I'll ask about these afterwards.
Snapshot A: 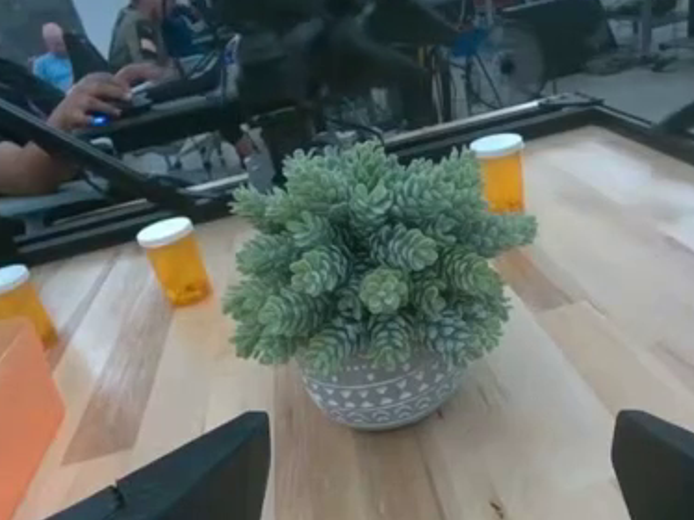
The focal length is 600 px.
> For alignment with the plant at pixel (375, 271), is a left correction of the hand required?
Yep.
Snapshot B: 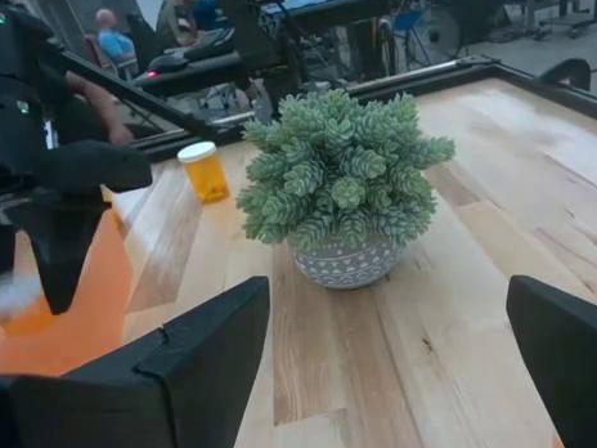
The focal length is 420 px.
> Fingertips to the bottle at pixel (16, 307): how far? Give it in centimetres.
About 27.6 cm straight-line.
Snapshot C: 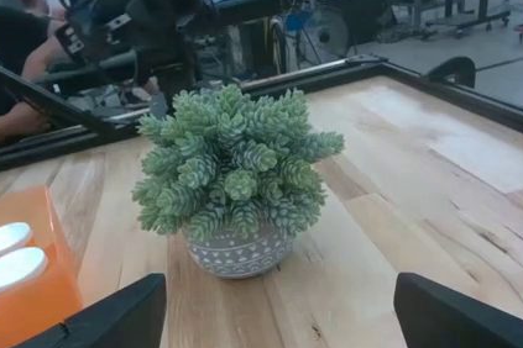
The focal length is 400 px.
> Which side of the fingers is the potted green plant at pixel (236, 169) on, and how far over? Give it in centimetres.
My estimate is 1.5 cm to the left.
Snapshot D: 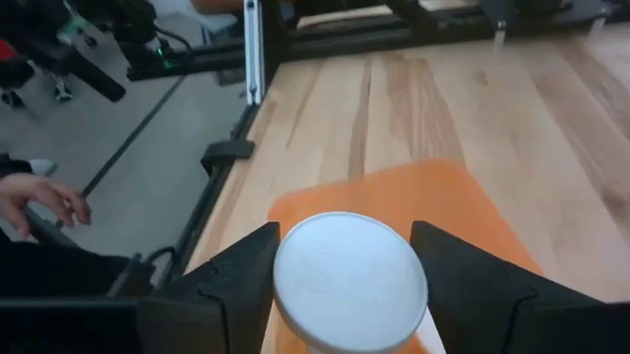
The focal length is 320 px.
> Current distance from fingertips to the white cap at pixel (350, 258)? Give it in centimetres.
Distance is 1.8 cm.
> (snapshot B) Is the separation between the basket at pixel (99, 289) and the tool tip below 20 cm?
Nope.
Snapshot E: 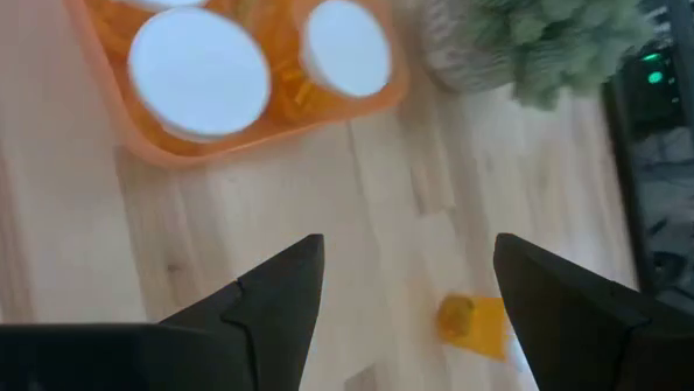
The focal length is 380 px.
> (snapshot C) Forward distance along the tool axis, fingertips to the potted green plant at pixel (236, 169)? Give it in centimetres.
Roughly 16.6 cm ahead of the tips.
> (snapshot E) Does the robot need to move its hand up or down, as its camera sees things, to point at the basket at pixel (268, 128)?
Shift up, then it points at the basket at pixel (268, 128).
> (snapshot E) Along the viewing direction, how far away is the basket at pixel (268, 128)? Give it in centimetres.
Roughly 20.7 cm.
